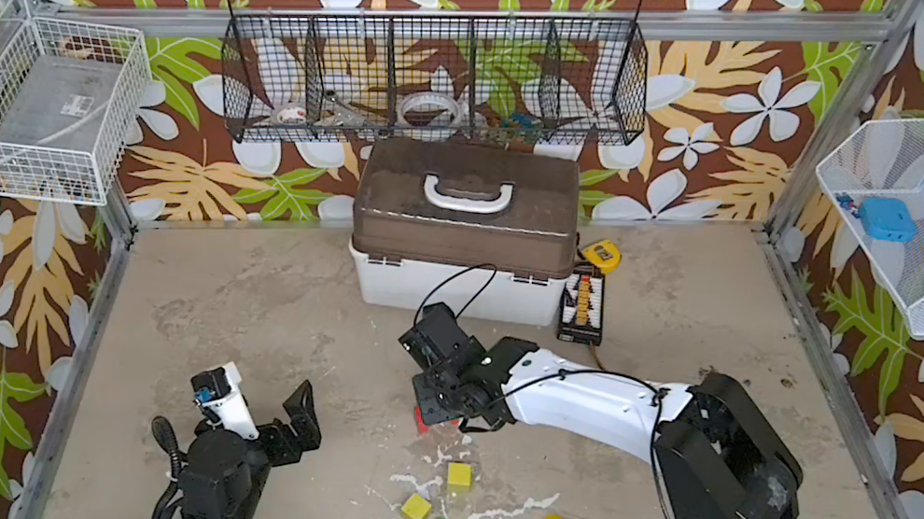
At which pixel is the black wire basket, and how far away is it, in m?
(315, 67), 0.984 m
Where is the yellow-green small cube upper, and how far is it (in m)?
(460, 476), 0.909 m
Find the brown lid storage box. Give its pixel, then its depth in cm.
(490, 231), 92.7 cm
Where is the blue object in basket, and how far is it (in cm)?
(888, 218), 86.9 cm
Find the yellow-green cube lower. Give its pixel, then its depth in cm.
(416, 511), 87.3 cm
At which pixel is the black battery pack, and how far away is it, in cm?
(581, 320), 107.6 cm
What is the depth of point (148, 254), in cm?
120.0
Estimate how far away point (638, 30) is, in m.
0.916
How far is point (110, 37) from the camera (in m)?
0.935
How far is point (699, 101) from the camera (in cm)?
107.2
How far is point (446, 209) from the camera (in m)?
0.939
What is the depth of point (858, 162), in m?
1.059
